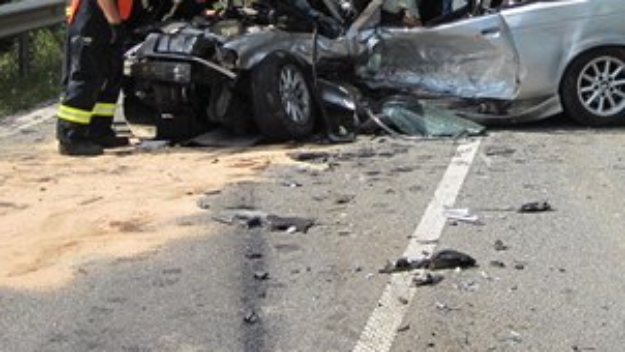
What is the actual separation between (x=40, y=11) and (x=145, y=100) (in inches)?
117

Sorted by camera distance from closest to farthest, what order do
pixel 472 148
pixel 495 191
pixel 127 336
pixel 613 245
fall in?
pixel 127 336 < pixel 613 245 < pixel 495 191 < pixel 472 148

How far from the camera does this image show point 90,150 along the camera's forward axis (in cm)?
875

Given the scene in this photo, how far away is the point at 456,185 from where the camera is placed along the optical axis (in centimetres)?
758

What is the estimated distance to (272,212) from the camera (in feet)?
22.9

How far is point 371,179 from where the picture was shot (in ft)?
25.6

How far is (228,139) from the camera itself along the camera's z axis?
9.04 m

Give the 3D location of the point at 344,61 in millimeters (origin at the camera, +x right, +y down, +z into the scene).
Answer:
(239, -858, 9395)

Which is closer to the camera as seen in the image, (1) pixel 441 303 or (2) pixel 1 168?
(1) pixel 441 303

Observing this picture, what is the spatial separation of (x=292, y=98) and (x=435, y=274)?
3387 mm

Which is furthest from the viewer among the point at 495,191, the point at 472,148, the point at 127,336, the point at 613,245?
the point at 472,148

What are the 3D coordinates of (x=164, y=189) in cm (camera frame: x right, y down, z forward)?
(-87, 8, 756)

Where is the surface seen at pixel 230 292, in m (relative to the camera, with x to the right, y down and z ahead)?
(-0.35, 0.51, 5.59)

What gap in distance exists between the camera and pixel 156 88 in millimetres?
8892

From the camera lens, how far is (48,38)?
46.3ft

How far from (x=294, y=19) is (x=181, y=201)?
8.26 ft

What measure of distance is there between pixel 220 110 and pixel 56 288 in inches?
133

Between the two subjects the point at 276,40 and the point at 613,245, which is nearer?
the point at 613,245

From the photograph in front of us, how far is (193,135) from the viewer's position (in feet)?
29.8

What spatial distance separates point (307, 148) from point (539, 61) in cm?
196

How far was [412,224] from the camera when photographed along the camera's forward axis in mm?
6654

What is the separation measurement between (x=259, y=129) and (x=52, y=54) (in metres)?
5.38

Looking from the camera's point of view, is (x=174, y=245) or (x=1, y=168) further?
(x=1, y=168)
